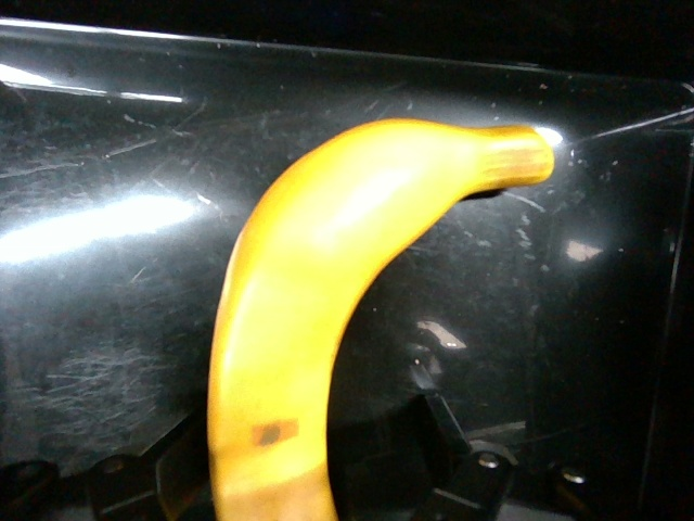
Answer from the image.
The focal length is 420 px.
Compared with the fingertips, the box at (99, 163) sits off to the side by 0.071 metres left.
The z-distance from the camera to the box at (99, 163) is 0.135 metres.
